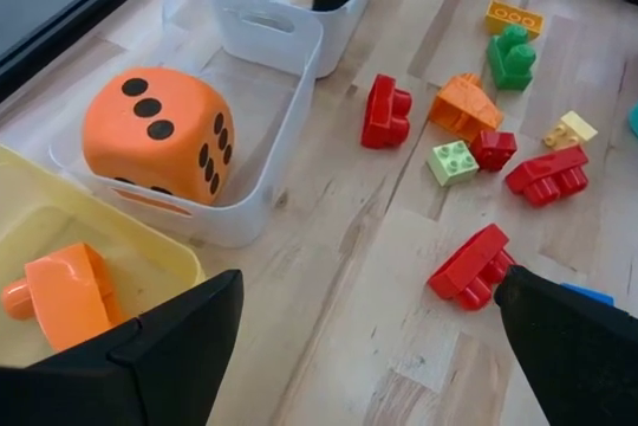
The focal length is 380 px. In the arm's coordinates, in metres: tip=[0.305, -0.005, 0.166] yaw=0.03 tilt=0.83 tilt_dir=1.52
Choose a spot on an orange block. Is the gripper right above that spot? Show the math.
Orange block: at (65, 294)
Spot straight below the gripper: (327, 361)
Gap right in the image ≈ -0.172 m
Gap up in the image ≈ 0.035 m
Image right, in the arm's axes = (cos(yaw), sin(yaw)) = (cos(0.03), sin(0.03)) = (1.000, 0.030)
Image up, in the arm's axes = (-sin(yaw), cos(yaw)) = (-0.030, 1.000)
Move = gap right × image right + gap up × image up = -0.172 × (1.000, 0.030) + 0.035 × (-0.030, 1.000) = (-0.173, 0.030) m
New position = tip + move = (0.305, -0.005) + (-0.173, 0.030) = (0.132, 0.025) m
Distance to move = √((-0.173)² + 0.030²) = 0.176 m
Lined up (within 0.02 m)? 0.176 ≥ 0.02, so no
